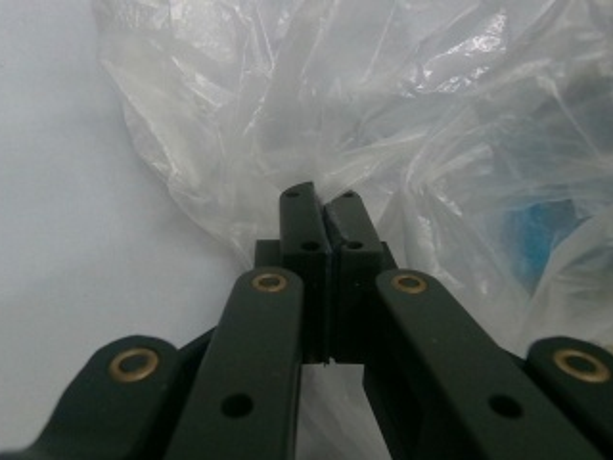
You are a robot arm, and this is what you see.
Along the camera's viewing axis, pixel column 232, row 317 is 0.07 m out.
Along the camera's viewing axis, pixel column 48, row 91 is 0.11 m out.
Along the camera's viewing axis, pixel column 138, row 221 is 0.10 m out.
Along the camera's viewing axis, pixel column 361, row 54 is 0.13 m out.
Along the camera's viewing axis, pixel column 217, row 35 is 0.12 m out.
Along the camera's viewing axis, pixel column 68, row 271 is 0.09 m out.
